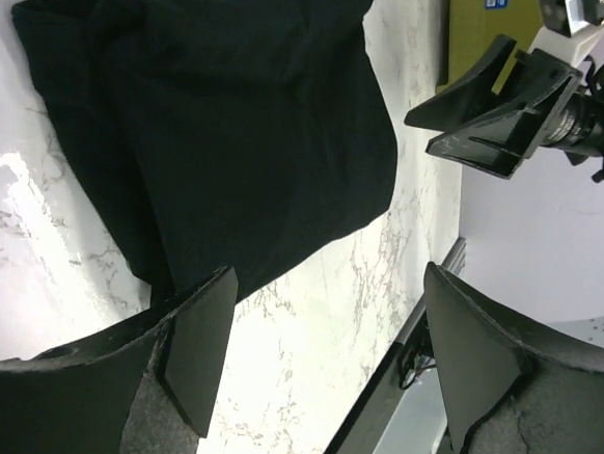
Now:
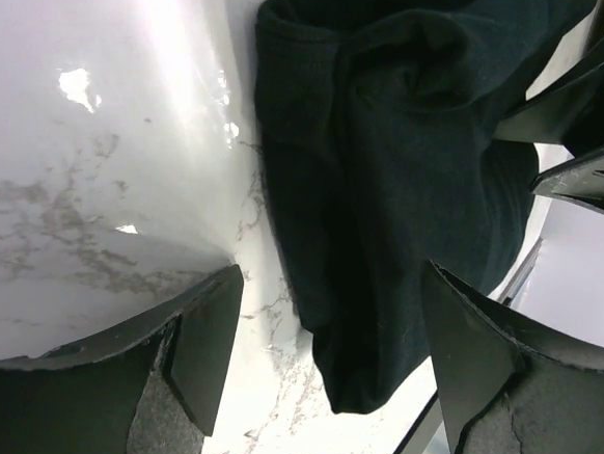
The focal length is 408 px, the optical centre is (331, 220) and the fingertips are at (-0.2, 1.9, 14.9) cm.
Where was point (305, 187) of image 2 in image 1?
[91, 143]
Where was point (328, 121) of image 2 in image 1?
[87, 85]
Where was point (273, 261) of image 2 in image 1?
[90, 213]
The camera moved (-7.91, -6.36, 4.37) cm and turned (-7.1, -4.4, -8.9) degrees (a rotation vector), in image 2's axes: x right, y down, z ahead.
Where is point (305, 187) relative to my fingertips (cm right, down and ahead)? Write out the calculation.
Match in image 1: (91, 143)
Lens distortion: small
Without the rotation = (91, 143) rotated by (7.1, 4.4, 8.9) degrees = (142, 59)
Parallax in x = 142 - 305 = -163 px
Pixels from centre = 142 - 331 = -189 px
Depth = (focal length × move right - pixels from centre × move ahead) / parallax = (408 × (-7.91) - (-189) × 4.37) / (-163) = (-3227.28 - (-825.93)) / (-163) = -2401.35 / (-163) = 14.7 cm
Right of the camera = (x - centre x) × depth / focal length = (305 - 331) × 14.7 / 408 = -0.9 cm
Down from the camera = (y - centre y) × depth / focal length = (187 - 220) × 14.7 / 408 = -1.2 cm
From the fingertips = (right, down, depth) - fingertips = (-0.9, -1.2, 14.7) - (-0.2, 1.9, 14.9) = (-0.7, -3.1, -0.2) cm
Between the fingers? no
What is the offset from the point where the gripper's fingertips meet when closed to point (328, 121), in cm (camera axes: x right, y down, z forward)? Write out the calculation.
Match in image 1: (87, 85)
Lens distortion: small
Without the rotation = (87, 85) rotated by (7.1, 4.4, 8.9) degrees = (143, -2)
Parallax in x = 143 - 328 = -185 px
Pixels from centre = 143 - 331 = -188 px
Depth = (focal length × move right - pixels from centre × move ahead) / parallax = (408 × (-7.91) - (-188) × 4.37) / (-185) = (-3227.28 - (-821.56)) / (-185) = -2405.72 / (-185) = 13.0 cm
Right of the camera = (x - centre x) × depth / focal length = (328 - 331) × 13.0 / 408 = -0.1 cm
Down from the camera = (y - centre y) × depth / focal length = (121 - 220) × 13.0 / 408 = -3.2 cm
From the fingertips = (right, down, depth) - fingertips = (-0.1, -3.2, 13.0) - (-0.2, 1.9, 14.9) = (0.1, -5.1, -1.9) cm
Between the fingers? no
